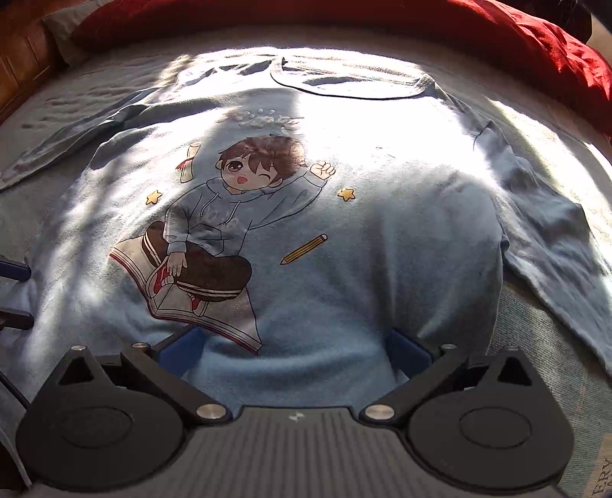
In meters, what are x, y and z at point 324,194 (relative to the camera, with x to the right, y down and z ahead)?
(0.018, -0.044, 0.179)

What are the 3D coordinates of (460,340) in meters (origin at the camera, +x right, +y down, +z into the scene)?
(0.085, 0.040, 0.126)

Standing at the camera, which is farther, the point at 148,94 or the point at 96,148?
the point at 148,94

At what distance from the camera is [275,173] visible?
19.1 cm

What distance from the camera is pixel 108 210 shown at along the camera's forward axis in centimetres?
19.3

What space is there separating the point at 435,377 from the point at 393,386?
0.061 metres

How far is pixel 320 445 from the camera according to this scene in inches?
1.84

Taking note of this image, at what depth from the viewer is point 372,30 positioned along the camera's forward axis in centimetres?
40.5

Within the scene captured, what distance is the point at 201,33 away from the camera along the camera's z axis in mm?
490

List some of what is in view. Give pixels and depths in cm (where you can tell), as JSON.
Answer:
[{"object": "pale blue long-sleeved shirt", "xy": [383, 238], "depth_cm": 16.0}, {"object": "red pillow", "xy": [516, 42]}]

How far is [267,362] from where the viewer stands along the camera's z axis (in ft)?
0.432

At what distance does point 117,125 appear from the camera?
24.8cm

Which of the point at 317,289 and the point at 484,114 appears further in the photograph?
the point at 484,114

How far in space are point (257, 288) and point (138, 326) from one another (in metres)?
0.075

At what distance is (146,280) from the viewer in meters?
0.158

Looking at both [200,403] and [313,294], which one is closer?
[200,403]

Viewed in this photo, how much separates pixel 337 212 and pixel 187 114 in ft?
0.656

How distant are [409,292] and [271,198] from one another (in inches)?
4.01
